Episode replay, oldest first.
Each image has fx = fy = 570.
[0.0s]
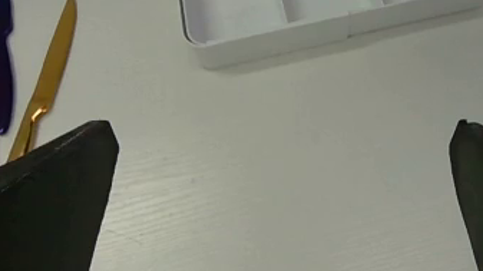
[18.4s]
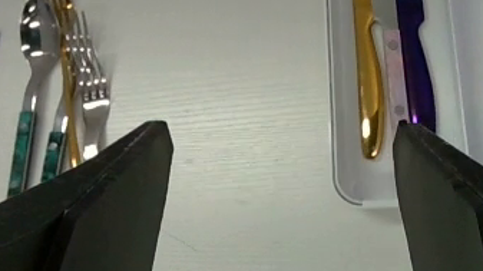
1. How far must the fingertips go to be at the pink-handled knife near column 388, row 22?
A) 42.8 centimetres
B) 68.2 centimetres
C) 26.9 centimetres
C
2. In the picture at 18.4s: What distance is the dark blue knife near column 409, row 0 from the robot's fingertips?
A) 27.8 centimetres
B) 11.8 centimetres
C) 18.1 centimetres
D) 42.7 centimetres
A
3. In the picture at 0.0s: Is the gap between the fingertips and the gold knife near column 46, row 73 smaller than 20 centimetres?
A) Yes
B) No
B
